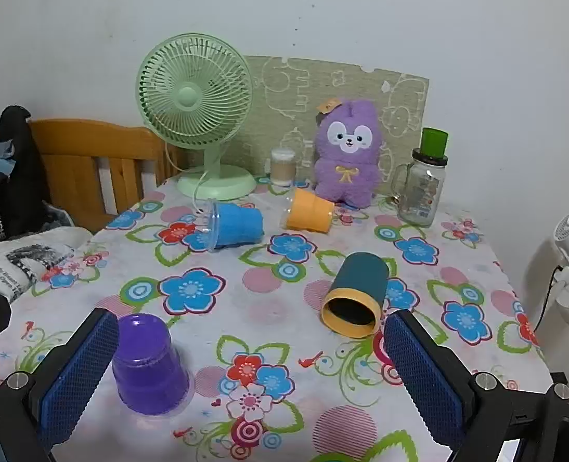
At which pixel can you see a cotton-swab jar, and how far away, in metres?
(283, 166), 0.704 metres

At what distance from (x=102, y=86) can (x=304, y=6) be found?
0.578 meters

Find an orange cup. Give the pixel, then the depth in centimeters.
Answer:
[308, 210], 51.9 centimeters

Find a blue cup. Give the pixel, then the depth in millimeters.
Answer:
(234,225), 460 millimeters

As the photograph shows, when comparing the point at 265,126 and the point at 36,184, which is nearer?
the point at 265,126

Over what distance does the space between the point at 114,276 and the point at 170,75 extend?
0.347 meters

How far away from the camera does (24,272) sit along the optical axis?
18.23 inches

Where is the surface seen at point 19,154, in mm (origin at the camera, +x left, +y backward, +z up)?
(782, -692, 227)

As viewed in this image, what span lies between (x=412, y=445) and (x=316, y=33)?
2.347 ft

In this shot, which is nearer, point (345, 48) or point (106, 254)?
point (106, 254)

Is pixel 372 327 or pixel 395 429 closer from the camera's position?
pixel 395 429

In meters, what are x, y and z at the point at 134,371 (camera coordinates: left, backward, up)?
(0.111, -0.208, -0.109)

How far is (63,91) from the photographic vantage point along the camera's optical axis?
73.8 centimetres

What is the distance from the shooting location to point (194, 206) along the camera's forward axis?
0.598m

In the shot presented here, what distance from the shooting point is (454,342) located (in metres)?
0.338

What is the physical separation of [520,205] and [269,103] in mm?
689

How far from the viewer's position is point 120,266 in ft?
1.370

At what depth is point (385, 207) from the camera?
0.666 metres

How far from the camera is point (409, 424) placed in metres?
0.247

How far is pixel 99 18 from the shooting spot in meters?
0.621
